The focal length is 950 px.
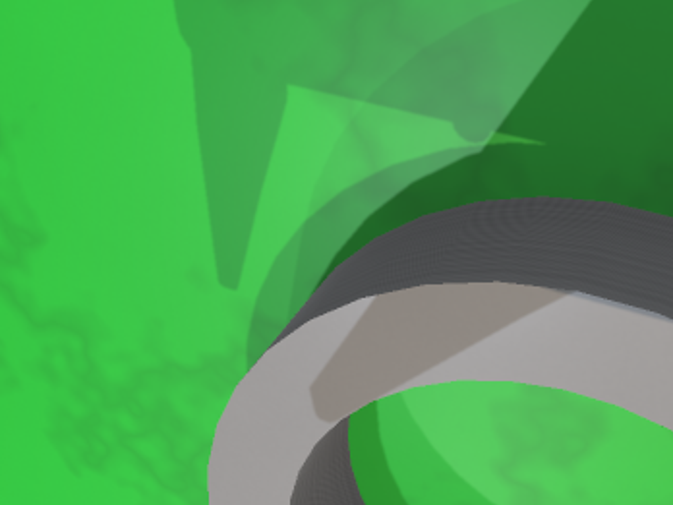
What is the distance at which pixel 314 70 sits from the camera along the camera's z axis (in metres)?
0.133

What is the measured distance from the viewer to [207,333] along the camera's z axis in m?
0.165

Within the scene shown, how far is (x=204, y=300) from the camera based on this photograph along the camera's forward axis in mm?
162

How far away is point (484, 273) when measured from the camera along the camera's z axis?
111mm

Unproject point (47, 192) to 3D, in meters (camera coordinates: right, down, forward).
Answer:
(-0.049, -0.010, 0.164)

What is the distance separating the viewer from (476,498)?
0.519 ft

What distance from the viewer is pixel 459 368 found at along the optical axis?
0.383 ft

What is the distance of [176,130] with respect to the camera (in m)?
0.147

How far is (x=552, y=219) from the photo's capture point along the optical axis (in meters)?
0.122

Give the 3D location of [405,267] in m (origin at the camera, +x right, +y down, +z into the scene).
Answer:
(0.009, 0.002, 0.121)

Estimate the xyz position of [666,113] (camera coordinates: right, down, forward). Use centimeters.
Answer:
(4.1, -1.7, 11.6)

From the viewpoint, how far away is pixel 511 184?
0.423 ft
